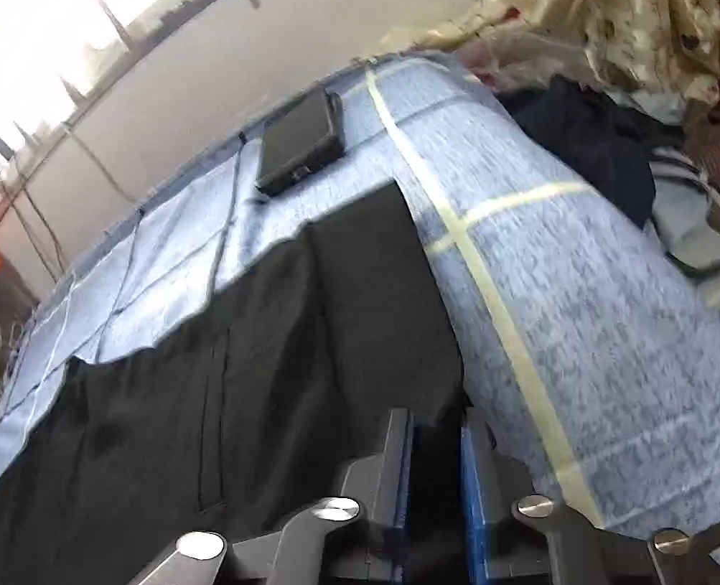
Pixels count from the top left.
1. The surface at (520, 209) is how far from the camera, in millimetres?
~186 mm
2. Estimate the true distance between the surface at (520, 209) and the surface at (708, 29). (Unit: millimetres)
~672 mm
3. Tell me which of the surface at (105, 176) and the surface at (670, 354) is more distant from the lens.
the surface at (105, 176)
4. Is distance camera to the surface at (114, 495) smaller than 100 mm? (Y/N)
N
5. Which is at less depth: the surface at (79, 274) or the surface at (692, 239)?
the surface at (692, 239)
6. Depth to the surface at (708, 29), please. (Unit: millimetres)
~450 mm
